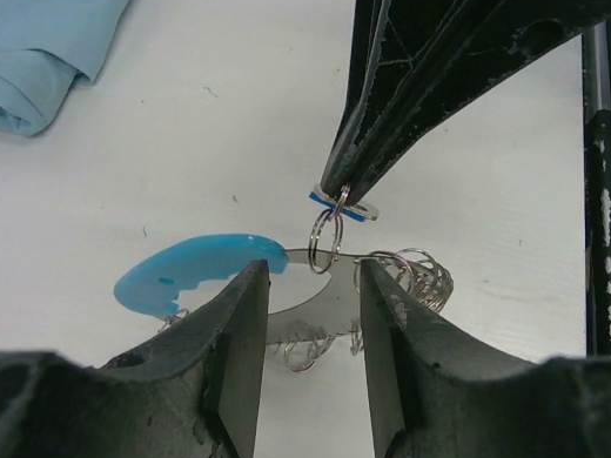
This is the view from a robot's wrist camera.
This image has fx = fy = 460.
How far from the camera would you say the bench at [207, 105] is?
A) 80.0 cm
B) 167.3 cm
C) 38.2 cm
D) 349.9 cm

C)

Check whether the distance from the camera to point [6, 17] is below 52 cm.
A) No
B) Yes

B)

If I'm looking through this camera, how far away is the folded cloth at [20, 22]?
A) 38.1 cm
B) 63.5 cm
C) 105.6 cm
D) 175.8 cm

A)

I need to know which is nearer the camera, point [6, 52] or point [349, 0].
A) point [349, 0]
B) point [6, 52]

B)

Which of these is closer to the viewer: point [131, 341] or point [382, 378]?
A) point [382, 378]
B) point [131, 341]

A)

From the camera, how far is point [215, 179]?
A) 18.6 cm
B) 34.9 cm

B)

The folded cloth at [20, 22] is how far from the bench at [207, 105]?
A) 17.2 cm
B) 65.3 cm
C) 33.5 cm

A)

